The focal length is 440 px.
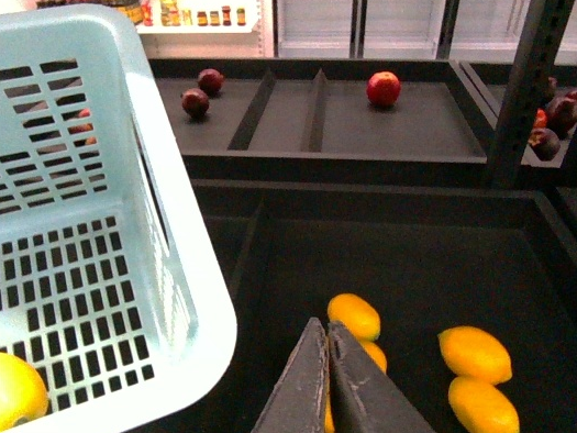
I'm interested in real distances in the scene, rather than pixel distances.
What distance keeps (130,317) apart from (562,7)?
722 mm

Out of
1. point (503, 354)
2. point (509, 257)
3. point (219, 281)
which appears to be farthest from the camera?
point (509, 257)

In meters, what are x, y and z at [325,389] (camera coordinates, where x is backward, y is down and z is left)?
(-0.075, 0.030, -0.007)

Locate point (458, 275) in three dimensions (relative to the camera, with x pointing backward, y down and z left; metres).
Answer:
(-0.737, 0.100, -0.288)

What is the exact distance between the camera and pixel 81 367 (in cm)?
35.6

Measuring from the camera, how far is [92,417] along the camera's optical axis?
17.8cm

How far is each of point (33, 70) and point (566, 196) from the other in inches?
32.96

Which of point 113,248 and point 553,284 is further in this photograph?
point 553,284

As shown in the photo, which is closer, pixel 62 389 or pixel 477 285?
pixel 62 389

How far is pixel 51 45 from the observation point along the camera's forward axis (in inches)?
12.14

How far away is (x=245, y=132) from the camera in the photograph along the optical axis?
1.031 m

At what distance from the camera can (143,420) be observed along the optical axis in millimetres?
179

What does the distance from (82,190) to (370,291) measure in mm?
458

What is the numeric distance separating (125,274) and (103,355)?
7.8cm

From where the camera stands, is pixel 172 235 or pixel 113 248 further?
pixel 113 248

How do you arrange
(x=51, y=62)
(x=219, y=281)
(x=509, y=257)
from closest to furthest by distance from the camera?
(x=219, y=281) → (x=51, y=62) → (x=509, y=257)

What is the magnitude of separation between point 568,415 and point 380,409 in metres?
0.594

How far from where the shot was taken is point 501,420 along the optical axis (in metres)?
0.487

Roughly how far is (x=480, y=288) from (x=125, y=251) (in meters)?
0.562

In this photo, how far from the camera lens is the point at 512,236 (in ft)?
2.674

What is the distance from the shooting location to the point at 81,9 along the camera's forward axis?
31.0cm

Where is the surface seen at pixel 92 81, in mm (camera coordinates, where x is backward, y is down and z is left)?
(-334, -102, 148)

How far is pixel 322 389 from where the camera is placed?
0.073 metres
